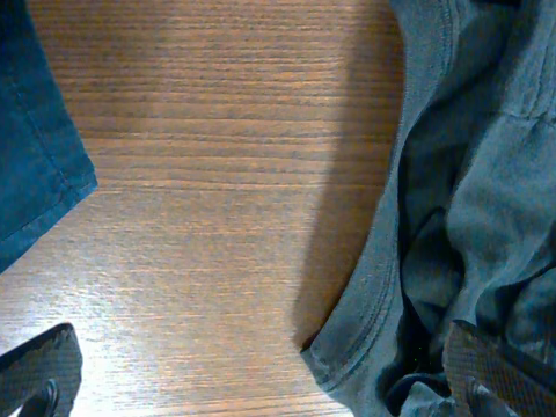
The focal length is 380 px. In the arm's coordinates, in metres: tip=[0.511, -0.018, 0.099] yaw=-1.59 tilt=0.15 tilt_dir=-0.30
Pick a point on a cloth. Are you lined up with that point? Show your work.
Cloth: pixel (499, 250)
Where the gripper would land: (255, 213)
Gap right in the picture ≈ 0.124 m
Gap up in the picture ≈ -0.016 m
Picture right, in the arm's axes = (cos(yaw), sin(yaw)) = (cos(-1.59), sin(-1.59)) = (-0.019, -1.000)
Picture up, in the arm's axes = (-sin(yaw), cos(yaw)) = (1.000, -0.019)
Move = gap right × picture right + gap up × picture up = 0.124 × (-0.019, -1.000) + (-0.016) × (1.000, -0.019) = (-0.018, -0.124) m
Goal = tip + move = (0.511, -0.018) + (-0.018, -0.124) = (0.493, -0.142) m
Length of the move = √((-0.018)² + (-0.124)²) = 0.125 m
Lined up (within 0.02 m)? 0.125 ≥ 0.02, so no
